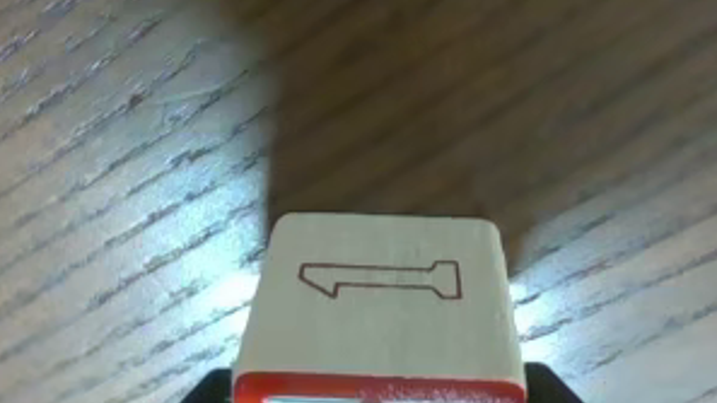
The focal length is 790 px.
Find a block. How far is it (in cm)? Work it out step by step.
Location: (377, 368)
Opposite edges: (235, 394), (525, 394)
Apparent size = 525 − 235 = 290 px
Actual size ≈ 2.9 cm
Depth = focal length × actual size / apparent size = 790 × 2.9 / 290 = 7.9 cm
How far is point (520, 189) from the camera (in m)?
0.10
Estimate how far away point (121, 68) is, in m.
0.09
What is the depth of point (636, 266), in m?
0.10
